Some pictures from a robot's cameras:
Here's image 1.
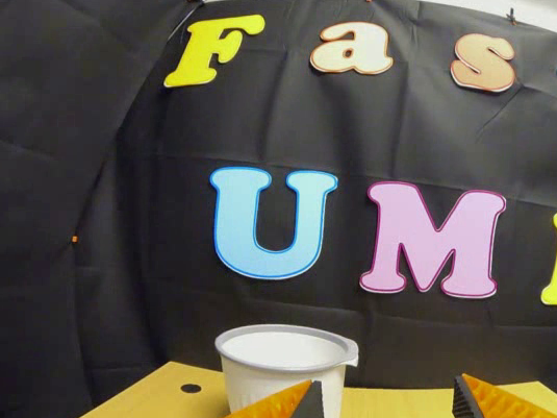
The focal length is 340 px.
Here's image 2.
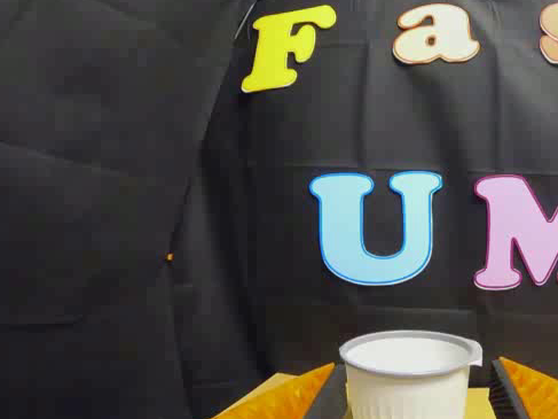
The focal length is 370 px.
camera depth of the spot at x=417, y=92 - 79.8 centimeters
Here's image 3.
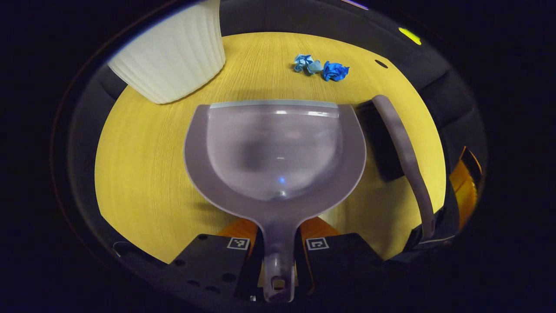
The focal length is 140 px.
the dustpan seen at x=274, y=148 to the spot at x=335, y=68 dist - 21.8 centimeters
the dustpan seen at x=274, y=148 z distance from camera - 17.4 centimeters
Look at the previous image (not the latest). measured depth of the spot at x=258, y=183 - 91.2 centimeters
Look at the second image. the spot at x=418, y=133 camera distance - 79.0 centimeters
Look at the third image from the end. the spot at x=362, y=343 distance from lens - 71.7 centimeters
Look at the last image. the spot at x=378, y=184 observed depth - 18.5 centimeters
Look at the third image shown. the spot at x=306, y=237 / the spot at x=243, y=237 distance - 4.7 centimeters
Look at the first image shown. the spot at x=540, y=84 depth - 70.5 centimeters
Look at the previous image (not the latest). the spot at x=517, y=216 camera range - 67.6 centimeters
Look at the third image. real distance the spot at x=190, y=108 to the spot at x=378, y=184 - 36.7 centimeters
